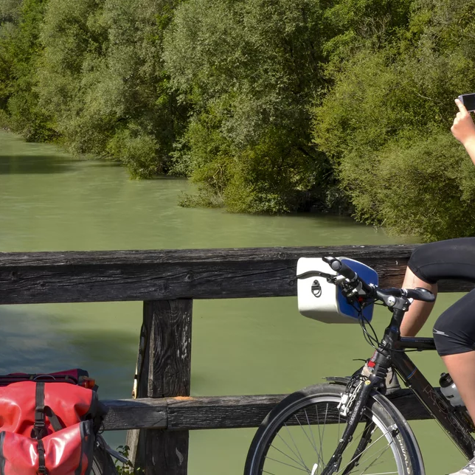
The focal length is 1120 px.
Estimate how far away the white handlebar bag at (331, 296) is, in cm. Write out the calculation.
Endpoints: (296, 281), (378, 281)
Real span ≈ 23.0 cm
Span in pixels = 378 − 296 = 82 px
Distance from the camera = focal length × real span ÷ span in pixels = 1120 × 23.0 ÷ 82 = 314.1 cm
